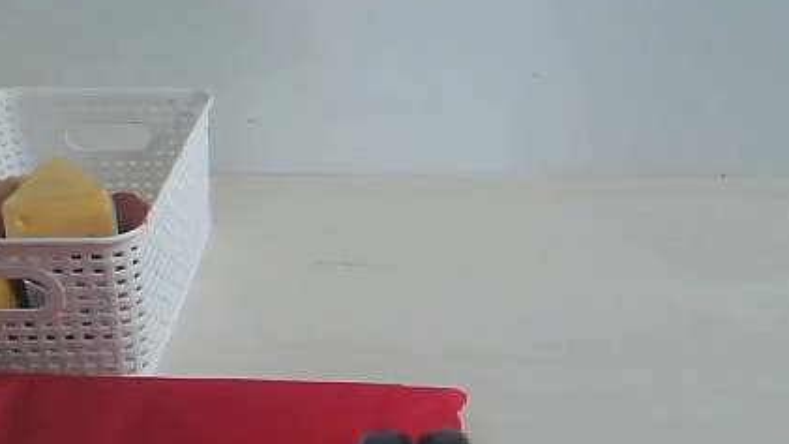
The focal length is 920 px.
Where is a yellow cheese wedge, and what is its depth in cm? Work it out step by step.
Position in the image: (60, 203)
Edge pixels: (8, 197), (111, 197)
Size in pixels = 111 - 8 = 103 px
True size: about 5.0 cm
Distance = focal length * true size / size in pixels = 920 * 5.0 / 103 = 44.7 cm
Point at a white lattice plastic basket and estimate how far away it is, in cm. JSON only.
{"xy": [115, 296], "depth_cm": 43.7}
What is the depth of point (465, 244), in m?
0.608
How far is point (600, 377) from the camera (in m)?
0.481
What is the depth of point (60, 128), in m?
0.615
